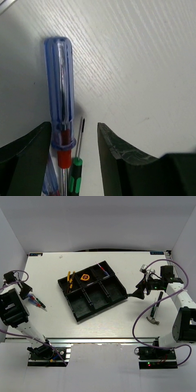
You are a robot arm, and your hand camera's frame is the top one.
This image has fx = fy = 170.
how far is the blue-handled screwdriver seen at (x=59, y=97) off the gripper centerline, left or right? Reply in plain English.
I need to move sideways to line up with the blue-handled screwdriver seen at (x=59, y=97), and the move is 1.1 centimeters to the left.

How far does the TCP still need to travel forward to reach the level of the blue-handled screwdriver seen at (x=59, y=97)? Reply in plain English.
The approach-axis offset between the TCP and the blue-handled screwdriver seen at (x=59, y=97) is 1.4 centimeters.

